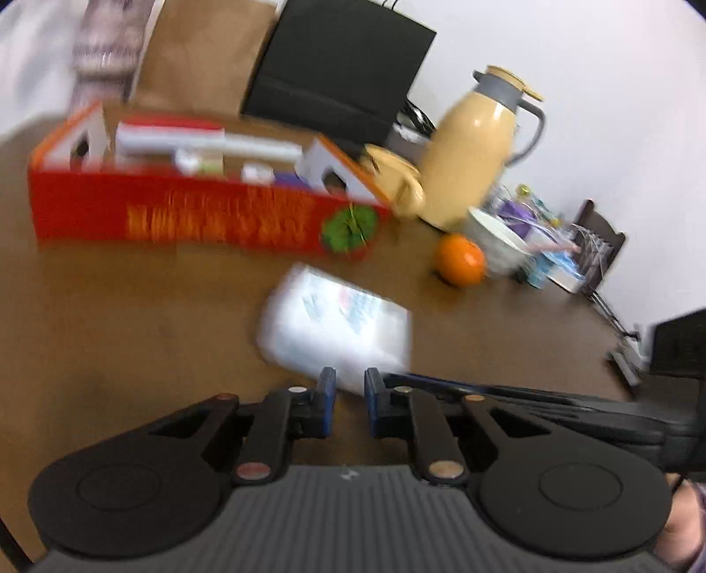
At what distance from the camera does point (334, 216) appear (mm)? 289 millimetres.
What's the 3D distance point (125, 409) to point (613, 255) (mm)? 1496 millimetres.
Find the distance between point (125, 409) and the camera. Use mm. 131 millimetres.
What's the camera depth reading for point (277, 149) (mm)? 375 millimetres.
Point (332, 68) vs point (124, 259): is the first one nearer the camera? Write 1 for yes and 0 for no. 0
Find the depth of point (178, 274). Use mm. 220 millimetres.
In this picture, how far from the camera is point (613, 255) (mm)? 1020 millimetres.
